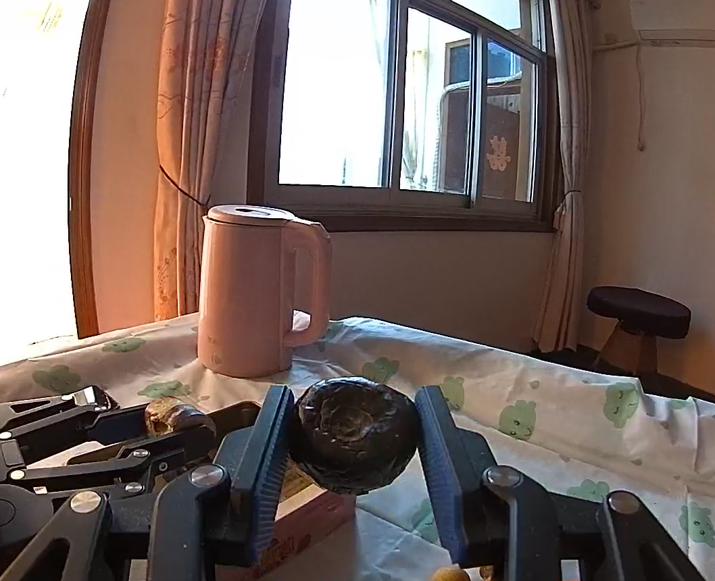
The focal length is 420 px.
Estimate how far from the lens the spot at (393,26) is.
approx. 1.451 meters
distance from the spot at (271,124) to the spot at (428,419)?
approx. 1.282 meters
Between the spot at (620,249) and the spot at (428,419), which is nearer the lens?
the spot at (428,419)
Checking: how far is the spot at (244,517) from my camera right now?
approx. 0.067 meters
